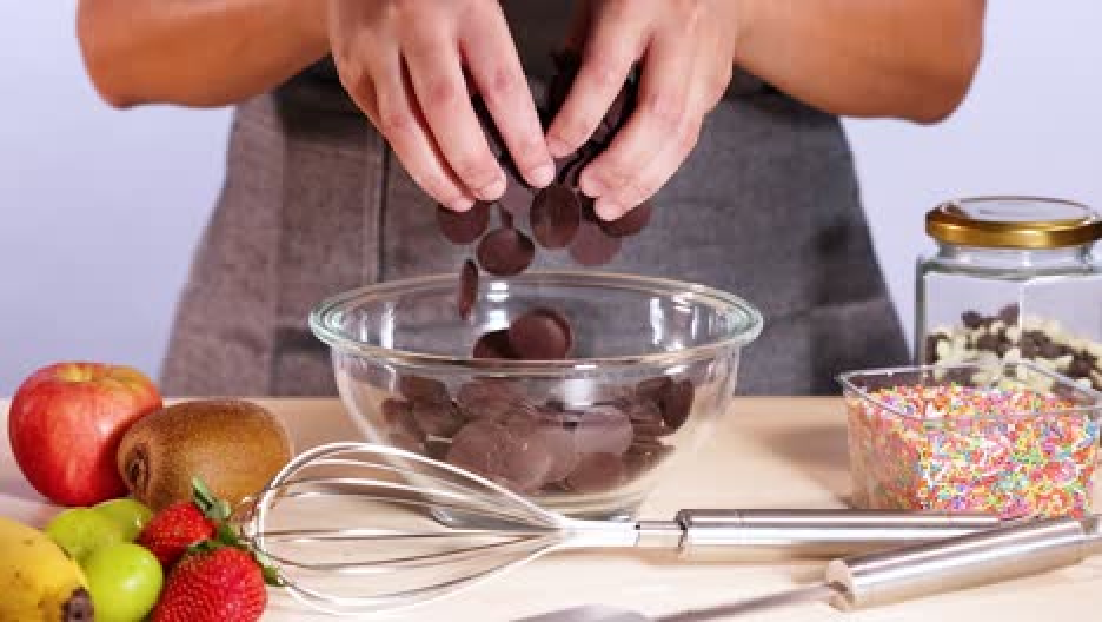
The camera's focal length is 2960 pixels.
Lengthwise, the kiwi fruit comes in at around 0.07 metres.
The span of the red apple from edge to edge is 0.06 metres.
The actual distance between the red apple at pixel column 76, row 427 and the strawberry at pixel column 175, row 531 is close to 0.14 metres.
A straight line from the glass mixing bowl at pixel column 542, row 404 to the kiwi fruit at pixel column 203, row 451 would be 0.14 metres long.
